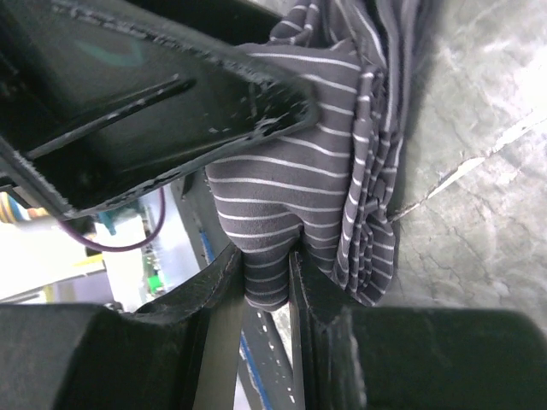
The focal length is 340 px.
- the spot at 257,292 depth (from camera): 13.1 cm
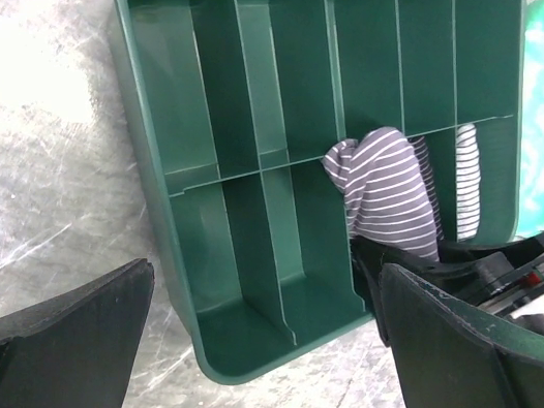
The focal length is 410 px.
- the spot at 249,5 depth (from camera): 29.2 cm
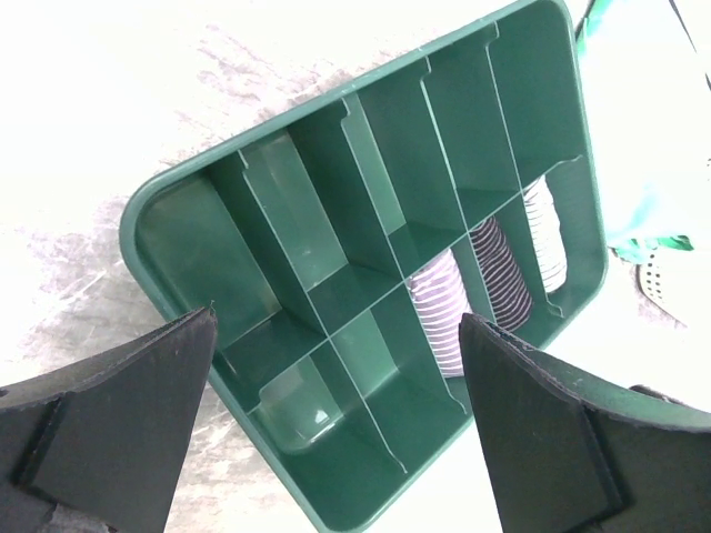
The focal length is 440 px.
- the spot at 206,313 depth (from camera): 14.1 cm
